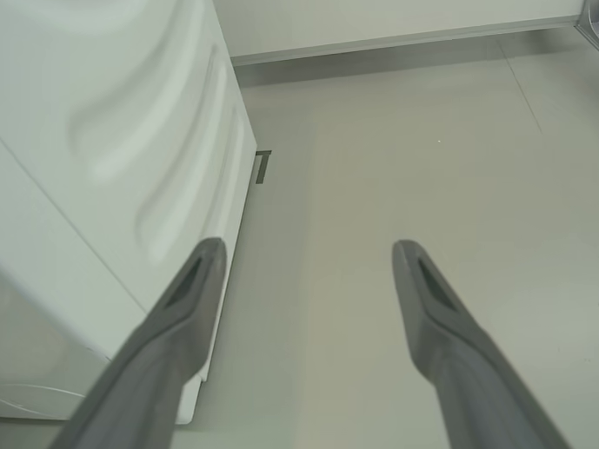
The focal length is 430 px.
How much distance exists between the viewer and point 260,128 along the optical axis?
0.77m

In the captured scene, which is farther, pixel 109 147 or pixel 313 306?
pixel 313 306

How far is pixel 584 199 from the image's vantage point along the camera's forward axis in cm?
54.5

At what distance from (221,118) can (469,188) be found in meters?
0.35

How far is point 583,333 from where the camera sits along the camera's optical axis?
43.4cm

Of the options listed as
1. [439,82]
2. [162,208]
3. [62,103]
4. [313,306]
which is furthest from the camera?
[439,82]

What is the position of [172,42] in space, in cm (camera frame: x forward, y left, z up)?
(40.6, 12.4, 17.8)

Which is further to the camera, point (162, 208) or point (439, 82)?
point (439, 82)

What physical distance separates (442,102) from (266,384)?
0.55 meters

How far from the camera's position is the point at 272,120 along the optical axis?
783 millimetres

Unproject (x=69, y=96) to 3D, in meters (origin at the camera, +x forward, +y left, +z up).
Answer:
(0.263, 0.146, 0.081)

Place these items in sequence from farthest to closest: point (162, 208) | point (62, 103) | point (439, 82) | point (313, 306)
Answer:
point (439, 82) > point (313, 306) > point (162, 208) > point (62, 103)

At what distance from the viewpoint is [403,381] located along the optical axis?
433 millimetres

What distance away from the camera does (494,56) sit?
31.64 inches

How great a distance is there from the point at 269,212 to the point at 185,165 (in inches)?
8.55

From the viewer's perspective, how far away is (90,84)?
0.28 m

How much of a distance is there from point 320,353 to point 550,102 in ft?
1.80

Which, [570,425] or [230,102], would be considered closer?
[570,425]

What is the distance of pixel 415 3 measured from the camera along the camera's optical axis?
0.70m

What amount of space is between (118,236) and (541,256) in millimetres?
454

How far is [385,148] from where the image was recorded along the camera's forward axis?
2.214ft

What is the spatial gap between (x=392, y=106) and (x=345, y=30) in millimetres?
155

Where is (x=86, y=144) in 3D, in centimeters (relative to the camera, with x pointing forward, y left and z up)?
(27.9, 14.2, 5.4)
